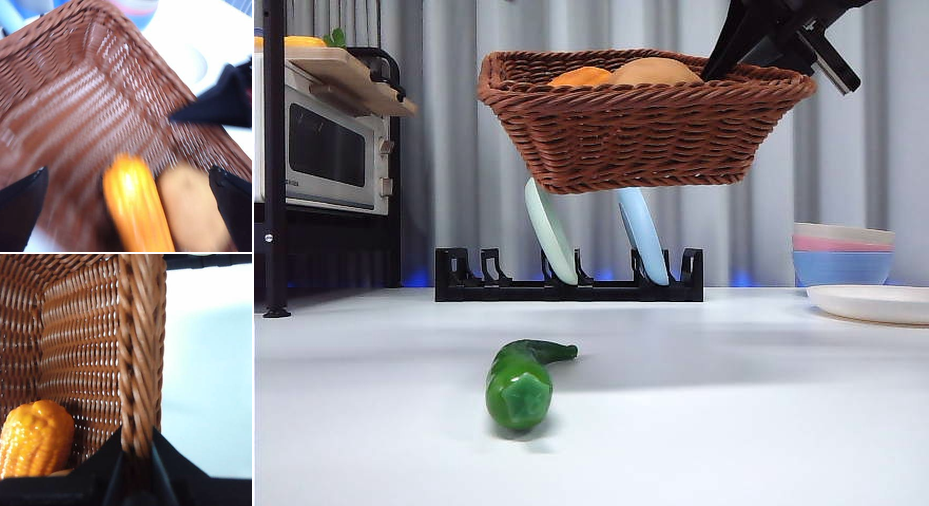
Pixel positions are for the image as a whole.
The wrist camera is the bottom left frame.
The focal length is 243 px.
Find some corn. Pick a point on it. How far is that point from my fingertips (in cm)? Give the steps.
Where the fingertips would meet: pixel (138, 441), depth ≈ 12.3 cm
Corn: pixel (35, 440), depth ≈ 17.0 cm
Ahead = object depth - fingertip depth = 17.0 - 12.3 = 4.7 cm
Right of the fingertips ≈ -7.1 cm
Down from the fingertips ≈ 1.1 cm
Distance = √(ahead² + right² + down²) = √(4.7² + (-7.1)² + 1.1²) = 8.6 cm
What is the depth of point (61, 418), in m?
0.18
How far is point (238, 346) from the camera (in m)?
0.36
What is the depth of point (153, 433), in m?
0.11
